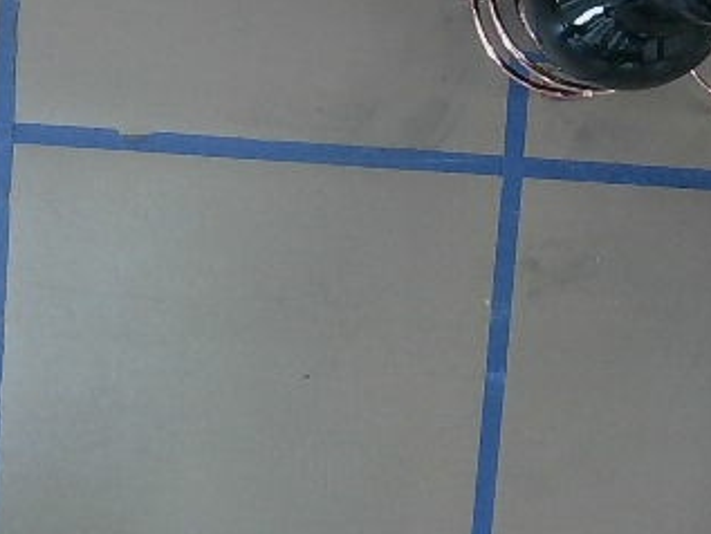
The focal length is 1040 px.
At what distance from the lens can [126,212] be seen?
0.507 m

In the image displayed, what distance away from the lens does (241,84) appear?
19.56 inches

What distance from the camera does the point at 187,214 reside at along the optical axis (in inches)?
19.93

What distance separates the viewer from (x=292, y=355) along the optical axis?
514 millimetres

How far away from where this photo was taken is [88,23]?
0.495 meters

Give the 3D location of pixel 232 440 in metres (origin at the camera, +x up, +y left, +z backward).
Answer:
(-0.085, 0.060, -0.521)

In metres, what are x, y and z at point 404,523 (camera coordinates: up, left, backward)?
(-0.127, -0.025, -0.524)

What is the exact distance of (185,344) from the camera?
1.690 feet

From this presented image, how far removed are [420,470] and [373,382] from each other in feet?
0.163

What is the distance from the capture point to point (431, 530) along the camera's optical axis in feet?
1.721

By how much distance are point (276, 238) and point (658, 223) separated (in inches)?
7.29

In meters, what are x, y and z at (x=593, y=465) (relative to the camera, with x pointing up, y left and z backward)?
(-0.098, -0.118, -0.518)

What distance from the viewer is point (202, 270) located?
0.510 m

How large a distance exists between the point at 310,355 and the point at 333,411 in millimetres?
30

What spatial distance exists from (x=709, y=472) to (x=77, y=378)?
0.315 m

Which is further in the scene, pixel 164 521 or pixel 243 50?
pixel 164 521

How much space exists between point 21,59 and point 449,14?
204 mm

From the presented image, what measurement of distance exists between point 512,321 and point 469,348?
25 mm

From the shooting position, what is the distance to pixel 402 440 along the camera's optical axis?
519mm
